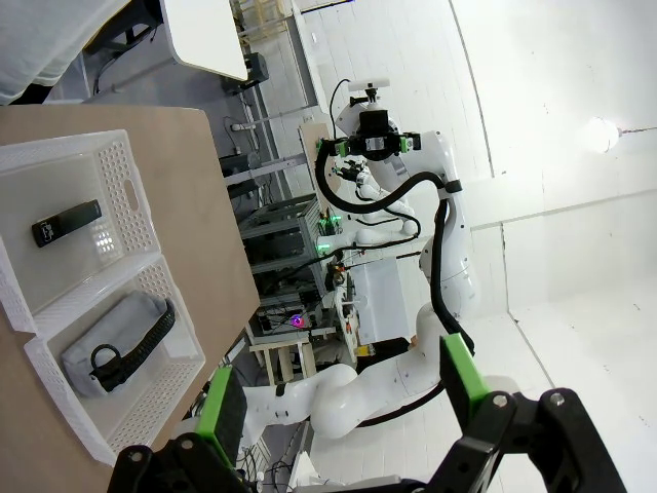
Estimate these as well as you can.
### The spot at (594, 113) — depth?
331.0 cm, roughly.

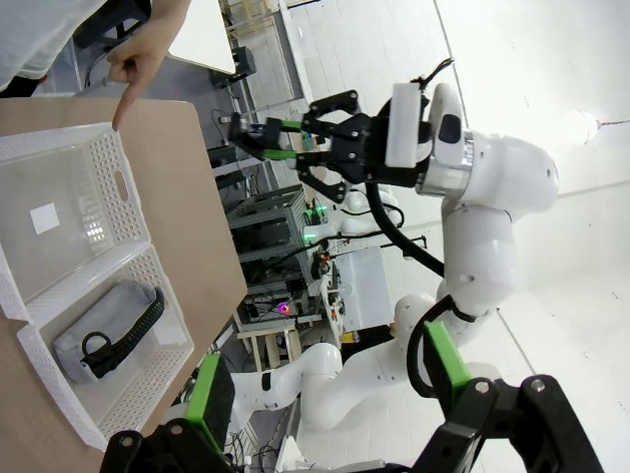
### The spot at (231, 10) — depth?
333.5 cm, roughly.

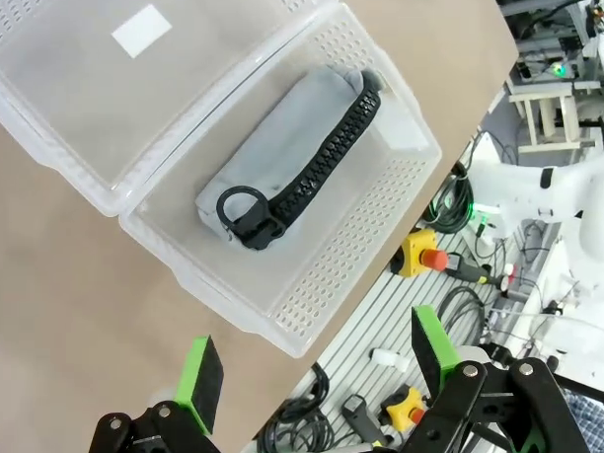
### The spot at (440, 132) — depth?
50.4 cm, roughly.

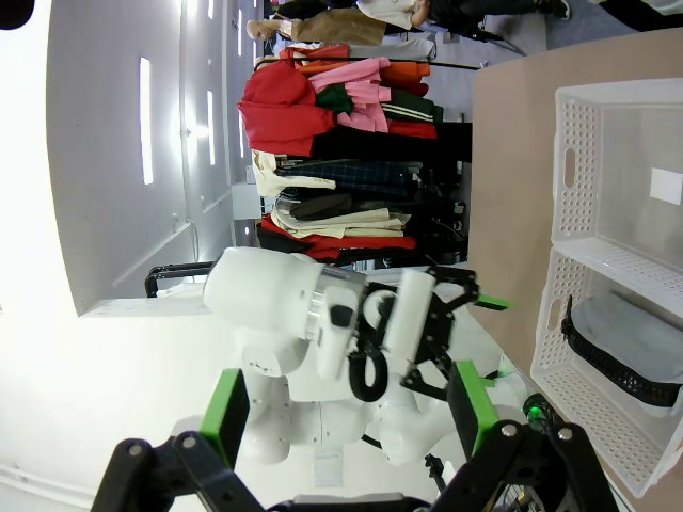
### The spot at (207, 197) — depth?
443.7 cm, roughly.

